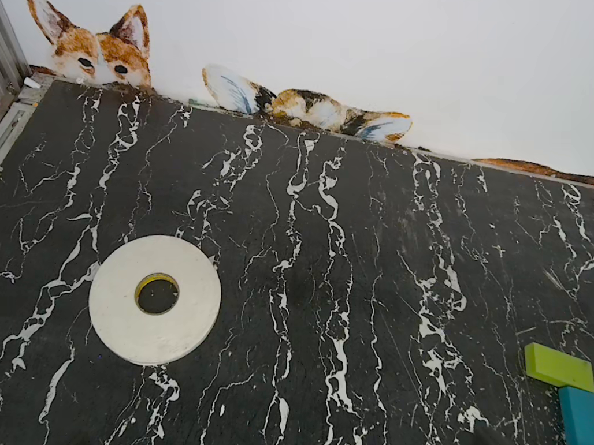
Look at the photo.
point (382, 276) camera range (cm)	43.0
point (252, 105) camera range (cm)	54.8
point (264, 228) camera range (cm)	43.7
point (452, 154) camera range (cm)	58.2
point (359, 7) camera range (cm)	43.5
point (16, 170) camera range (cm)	42.0
